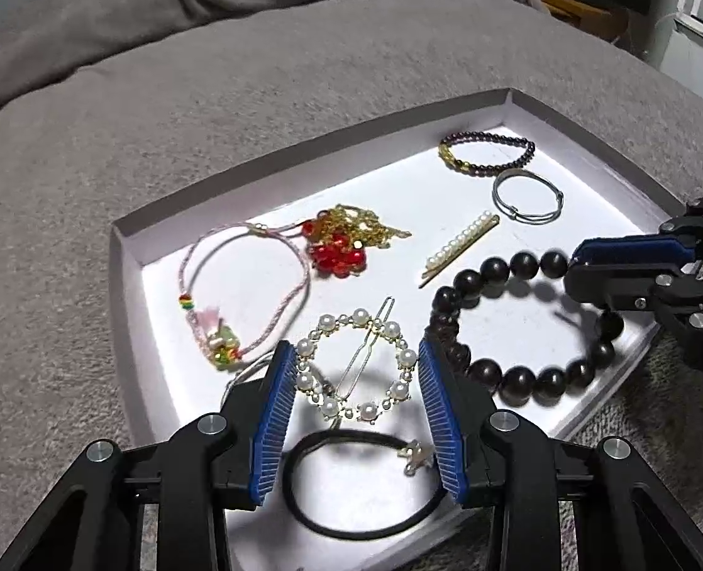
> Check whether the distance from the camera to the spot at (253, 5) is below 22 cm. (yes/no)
No.
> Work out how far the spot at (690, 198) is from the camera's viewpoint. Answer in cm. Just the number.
21.9
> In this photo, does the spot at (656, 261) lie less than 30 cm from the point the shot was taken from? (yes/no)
Yes.
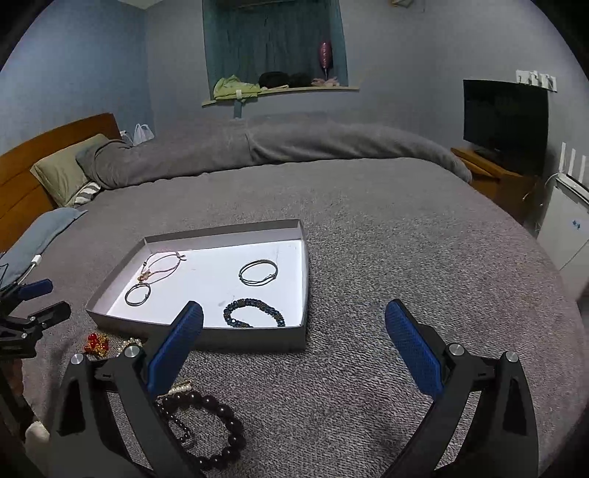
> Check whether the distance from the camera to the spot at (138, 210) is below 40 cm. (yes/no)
No.
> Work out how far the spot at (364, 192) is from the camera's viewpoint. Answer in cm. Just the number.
47.2
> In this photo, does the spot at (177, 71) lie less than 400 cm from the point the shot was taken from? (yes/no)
Yes.
